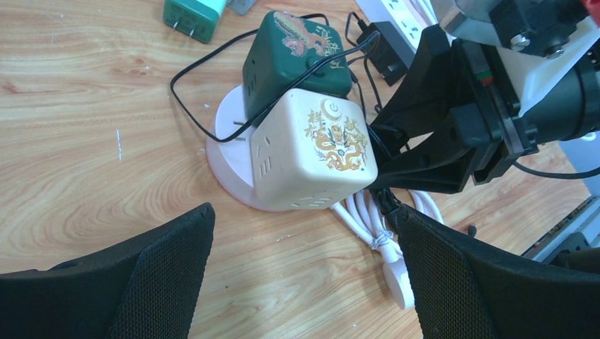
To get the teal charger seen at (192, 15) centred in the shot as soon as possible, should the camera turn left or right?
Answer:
left
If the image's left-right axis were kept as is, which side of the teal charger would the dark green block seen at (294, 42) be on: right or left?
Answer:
right
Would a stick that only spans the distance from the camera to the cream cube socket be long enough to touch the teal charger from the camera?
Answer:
no
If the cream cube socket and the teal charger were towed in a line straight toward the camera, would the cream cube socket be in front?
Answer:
yes
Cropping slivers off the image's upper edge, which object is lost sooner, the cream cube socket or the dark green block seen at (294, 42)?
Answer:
the dark green block
